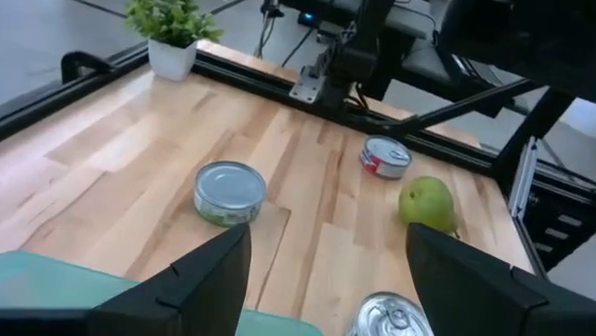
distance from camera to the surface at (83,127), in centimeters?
47.8 cm
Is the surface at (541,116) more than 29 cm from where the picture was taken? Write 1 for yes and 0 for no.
1
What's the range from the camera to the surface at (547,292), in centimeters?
6.2 cm
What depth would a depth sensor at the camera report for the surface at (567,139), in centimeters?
349.7 cm
